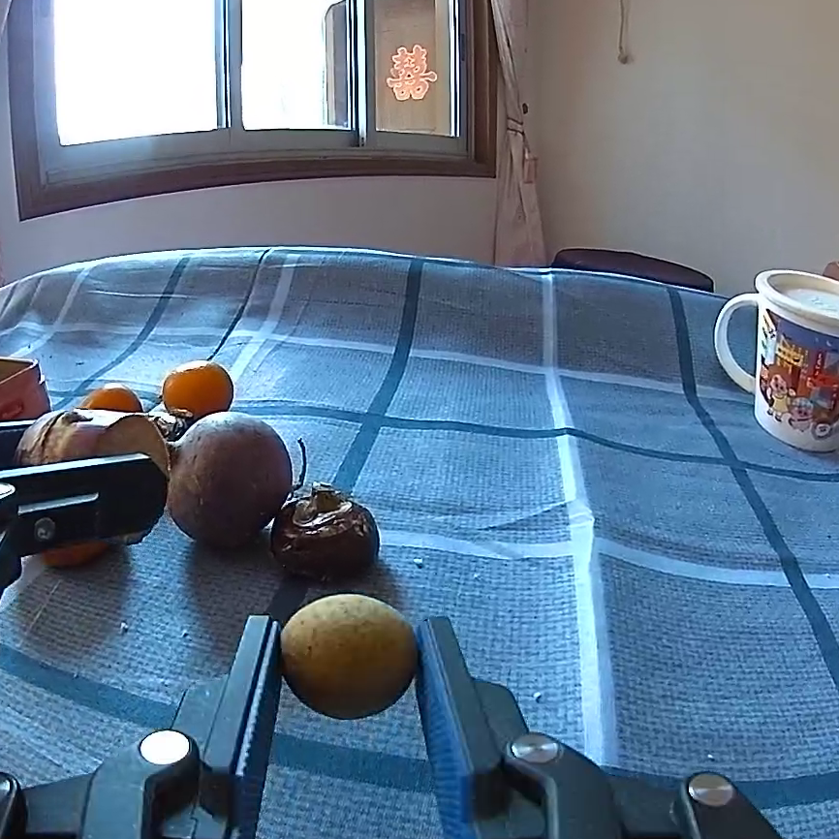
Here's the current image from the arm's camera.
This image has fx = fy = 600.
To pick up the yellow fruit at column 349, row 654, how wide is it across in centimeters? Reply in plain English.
The estimated width of the yellow fruit at column 349, row 654 is 2.6 cm.
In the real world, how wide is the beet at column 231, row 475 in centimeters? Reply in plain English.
The width of the beet at column 231, row 475 is 4.3 cm.
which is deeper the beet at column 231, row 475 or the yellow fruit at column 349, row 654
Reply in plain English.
Comparing how far the beet at column 231, row 475 and the yellow fruit at column 349, row 654 are from the camera, the farther is the beet.
